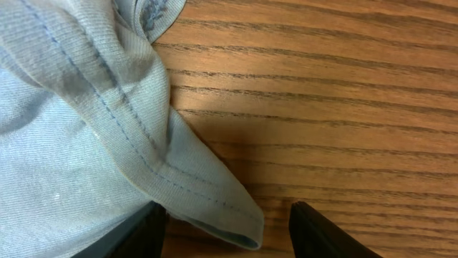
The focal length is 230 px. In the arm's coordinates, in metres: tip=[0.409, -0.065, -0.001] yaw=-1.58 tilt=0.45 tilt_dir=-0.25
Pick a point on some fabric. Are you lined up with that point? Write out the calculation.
Fabric: at (122, 132)
Spot straight below the gripper: (225, 210)
Offset right in the image ≈ -0.038 m
Offset up in the image ≈ 0.033 m
Image right, in the arm's axes = (cos(yaw), sin(yaw)) = (cos(-1.58), sin(-1.58)) = (-0.009, -1.000)
Image up, in the arm's axes = (-sin(yaw), cos(yaw)) = (1.000, -0.009)
Move = offset right * image right + offset up * image up = -0.038 * (-0.009, -1.000) + 0.033 * (1.000, -0.009) = (0.033, 0.038) m
Target = tip + move = (0.409, -0.065) + (0.033, 0.038) = (0.442, -0.027) m
Distance to move = sqrt(0.033^2 + 0.038^2) = 0.050 m
Lined up (within 0.02 m)? 0.050 >= 0.02, so no
